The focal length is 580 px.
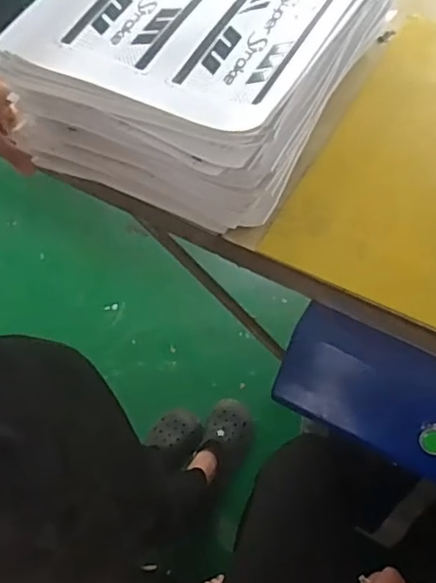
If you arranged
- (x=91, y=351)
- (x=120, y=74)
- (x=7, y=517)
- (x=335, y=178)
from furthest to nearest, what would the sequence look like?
(x=91, y=351)
(x=335, y=178)
(x=120, y=74)
(x=7, y=517)

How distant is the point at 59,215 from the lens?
1807mm

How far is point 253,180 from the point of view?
48.4cm

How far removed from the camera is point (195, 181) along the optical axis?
0.529 m

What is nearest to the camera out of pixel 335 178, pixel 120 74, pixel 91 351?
pixel 120 74

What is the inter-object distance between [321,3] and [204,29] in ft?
0.352

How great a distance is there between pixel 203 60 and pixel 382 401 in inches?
13.19

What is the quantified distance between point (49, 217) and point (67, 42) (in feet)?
4.407

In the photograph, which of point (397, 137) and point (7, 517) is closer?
point (7, 517)

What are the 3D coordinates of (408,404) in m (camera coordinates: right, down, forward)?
(0.171, 0.102, 0.498)

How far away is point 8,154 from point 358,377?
40.1cm

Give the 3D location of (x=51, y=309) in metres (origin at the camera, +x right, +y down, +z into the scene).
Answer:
(-0.496, 0.060, 1.790)

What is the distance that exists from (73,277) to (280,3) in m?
1.387

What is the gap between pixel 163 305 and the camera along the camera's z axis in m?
1.667

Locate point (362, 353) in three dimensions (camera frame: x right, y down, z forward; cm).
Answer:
(13.4, 5.7, 51.5)

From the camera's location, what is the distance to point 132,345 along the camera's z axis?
5.394 ft

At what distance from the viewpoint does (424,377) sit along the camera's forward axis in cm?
48.9

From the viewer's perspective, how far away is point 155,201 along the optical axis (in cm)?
57.6

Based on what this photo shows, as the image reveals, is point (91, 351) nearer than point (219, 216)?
No

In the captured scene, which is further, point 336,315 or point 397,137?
point 397,137

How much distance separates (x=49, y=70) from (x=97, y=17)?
7.3 centimetres

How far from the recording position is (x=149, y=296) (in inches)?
66.52

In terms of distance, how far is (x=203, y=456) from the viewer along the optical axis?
1367 millimetres
